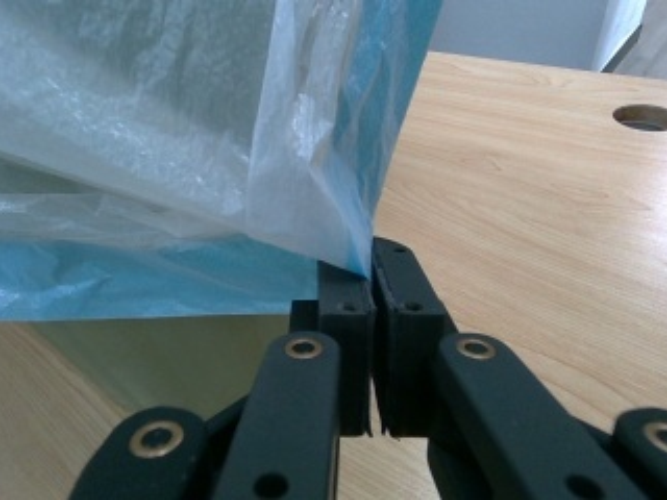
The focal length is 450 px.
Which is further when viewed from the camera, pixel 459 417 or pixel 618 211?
pixel 618 211

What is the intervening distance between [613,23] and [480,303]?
1833 mm

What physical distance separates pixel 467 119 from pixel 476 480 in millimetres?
393

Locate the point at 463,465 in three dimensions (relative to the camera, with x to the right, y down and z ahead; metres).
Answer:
(0.019, 0.031, 0.065)

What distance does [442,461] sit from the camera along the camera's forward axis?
7.1cm

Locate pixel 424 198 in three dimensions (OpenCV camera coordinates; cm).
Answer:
(6.5, -3.7, 32.8)

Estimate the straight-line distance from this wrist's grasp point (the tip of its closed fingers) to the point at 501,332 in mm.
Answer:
150

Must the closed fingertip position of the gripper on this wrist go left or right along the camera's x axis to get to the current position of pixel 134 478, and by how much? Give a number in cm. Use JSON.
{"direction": "left", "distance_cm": 2.8}

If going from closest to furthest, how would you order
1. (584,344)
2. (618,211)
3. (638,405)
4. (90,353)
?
1. (638,405)
2. (584,344)
3. (90,353)
4. (618,211)

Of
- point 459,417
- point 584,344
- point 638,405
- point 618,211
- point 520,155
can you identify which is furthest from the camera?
point 520,155

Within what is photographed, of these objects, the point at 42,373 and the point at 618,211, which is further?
the point at 618,211

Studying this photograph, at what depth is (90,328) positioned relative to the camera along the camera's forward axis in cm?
26.5

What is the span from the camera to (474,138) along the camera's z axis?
0.385 meters

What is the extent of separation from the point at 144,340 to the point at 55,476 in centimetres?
7.7

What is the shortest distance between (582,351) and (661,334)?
0.132 ft

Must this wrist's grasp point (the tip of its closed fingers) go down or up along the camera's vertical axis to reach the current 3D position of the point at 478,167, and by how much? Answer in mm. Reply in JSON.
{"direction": "up", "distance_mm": 70}

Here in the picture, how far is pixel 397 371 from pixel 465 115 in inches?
15.19

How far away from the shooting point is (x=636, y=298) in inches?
9.49

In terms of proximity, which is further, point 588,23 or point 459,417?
point 588,23

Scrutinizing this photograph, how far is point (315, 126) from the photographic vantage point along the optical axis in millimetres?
92

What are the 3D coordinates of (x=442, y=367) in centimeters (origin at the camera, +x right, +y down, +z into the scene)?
(1.6, 1.8, 6.9)

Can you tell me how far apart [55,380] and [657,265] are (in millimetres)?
338

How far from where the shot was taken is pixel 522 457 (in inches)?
1.94

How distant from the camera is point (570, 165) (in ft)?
1.119

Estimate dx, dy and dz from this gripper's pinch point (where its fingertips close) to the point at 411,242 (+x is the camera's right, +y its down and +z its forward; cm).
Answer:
(4.4, -1.1, 18.1)

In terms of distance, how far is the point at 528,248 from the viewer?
279 mm

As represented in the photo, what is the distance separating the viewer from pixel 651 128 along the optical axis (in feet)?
1.220
